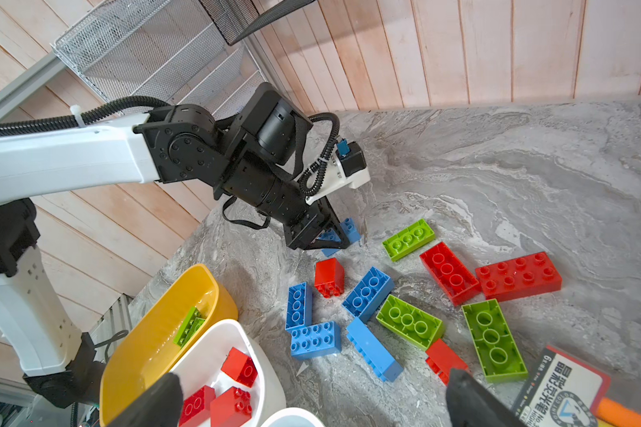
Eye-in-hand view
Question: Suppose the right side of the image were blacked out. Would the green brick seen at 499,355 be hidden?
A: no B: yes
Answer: B

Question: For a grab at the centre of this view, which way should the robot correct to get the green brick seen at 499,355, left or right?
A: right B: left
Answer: A

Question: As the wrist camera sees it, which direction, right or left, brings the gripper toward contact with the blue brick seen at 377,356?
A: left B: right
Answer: B

